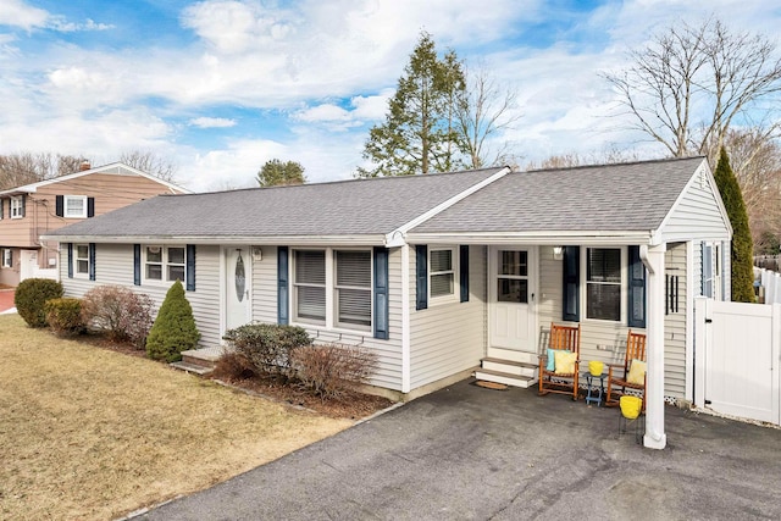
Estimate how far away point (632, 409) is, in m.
6.41
